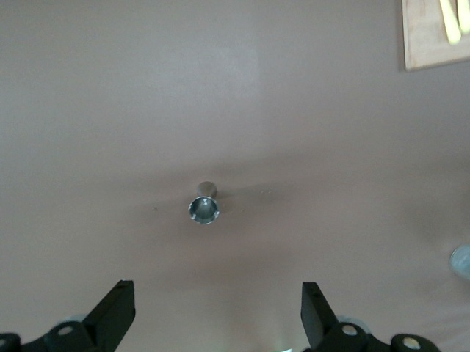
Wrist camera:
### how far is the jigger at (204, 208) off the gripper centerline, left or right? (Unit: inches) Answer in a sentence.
Lining my fingers up with the jigger at (204, 208) takes a sideways move of 1.9 inches to the left.

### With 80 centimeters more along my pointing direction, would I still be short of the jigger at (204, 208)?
no

